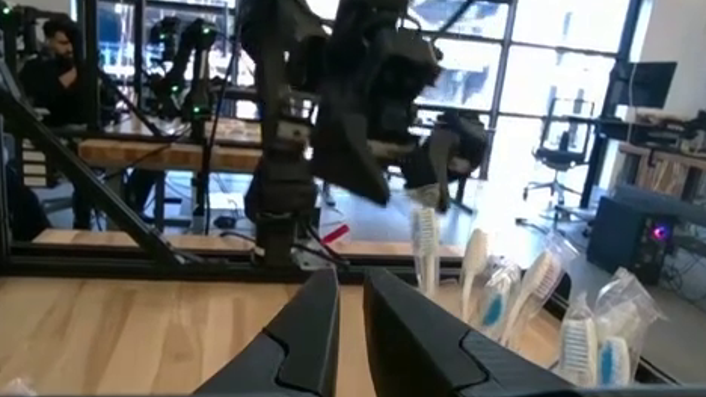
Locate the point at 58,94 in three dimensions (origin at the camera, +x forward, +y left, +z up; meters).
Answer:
(2.095, 1.318, 0.466)

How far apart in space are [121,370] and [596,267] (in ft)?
11.112

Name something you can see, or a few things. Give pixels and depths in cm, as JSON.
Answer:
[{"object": "table", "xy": [103, 341], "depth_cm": 46.6}]

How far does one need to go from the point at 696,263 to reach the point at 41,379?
3596mm

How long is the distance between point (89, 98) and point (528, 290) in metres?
1.726

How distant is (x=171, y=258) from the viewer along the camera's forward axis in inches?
24.52

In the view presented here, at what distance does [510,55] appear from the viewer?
4649 mm

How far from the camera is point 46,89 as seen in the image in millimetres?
2090

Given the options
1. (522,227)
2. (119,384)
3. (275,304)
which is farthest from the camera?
(522,227)

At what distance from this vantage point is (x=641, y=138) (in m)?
3.729

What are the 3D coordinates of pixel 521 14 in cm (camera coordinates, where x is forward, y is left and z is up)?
(460.1, -150.3, 165.8)

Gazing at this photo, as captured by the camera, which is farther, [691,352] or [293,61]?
[691,352]

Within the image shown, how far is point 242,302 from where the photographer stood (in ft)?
1.933

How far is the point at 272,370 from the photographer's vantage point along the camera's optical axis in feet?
0.201

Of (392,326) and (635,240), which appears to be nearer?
(392,326)

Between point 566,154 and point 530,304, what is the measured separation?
4415 mm

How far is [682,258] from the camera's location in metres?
3.202

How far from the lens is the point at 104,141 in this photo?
1529mm
